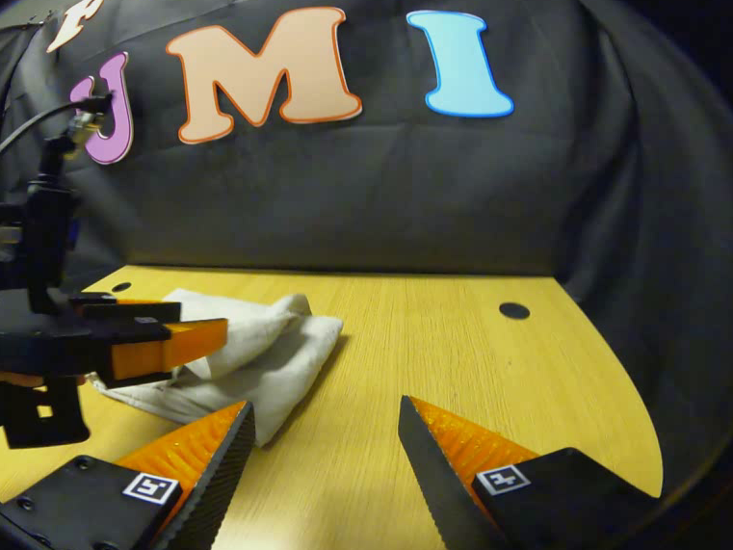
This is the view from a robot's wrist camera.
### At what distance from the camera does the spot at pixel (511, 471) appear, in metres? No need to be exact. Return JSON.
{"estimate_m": 0.07}

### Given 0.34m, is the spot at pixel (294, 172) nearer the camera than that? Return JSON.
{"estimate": false}

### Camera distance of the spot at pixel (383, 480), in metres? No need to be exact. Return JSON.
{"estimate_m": 0.22}

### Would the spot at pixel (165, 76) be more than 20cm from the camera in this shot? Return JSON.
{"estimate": true}

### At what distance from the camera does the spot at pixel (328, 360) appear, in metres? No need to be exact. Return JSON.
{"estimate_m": 0.38}

